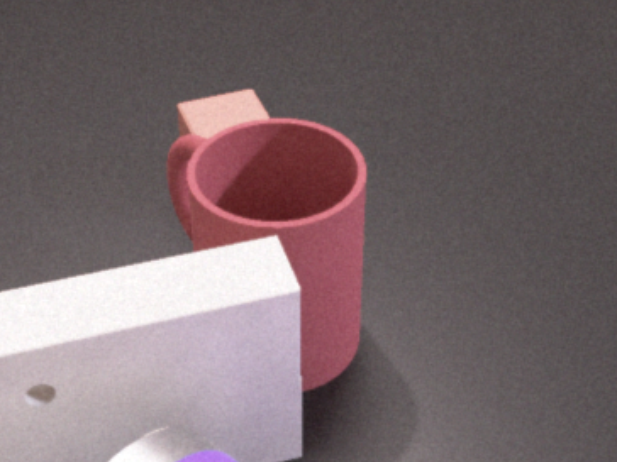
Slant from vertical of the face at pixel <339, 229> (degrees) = 0
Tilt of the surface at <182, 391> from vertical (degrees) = 0
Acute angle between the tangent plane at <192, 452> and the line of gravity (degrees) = 60
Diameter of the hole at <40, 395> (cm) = 1
